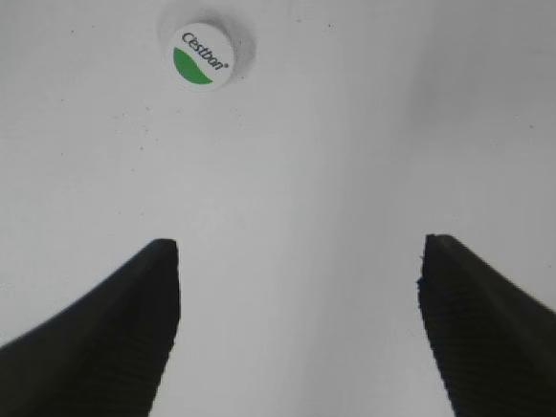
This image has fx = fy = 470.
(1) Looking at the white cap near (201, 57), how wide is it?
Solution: Something like 3.0 cm.
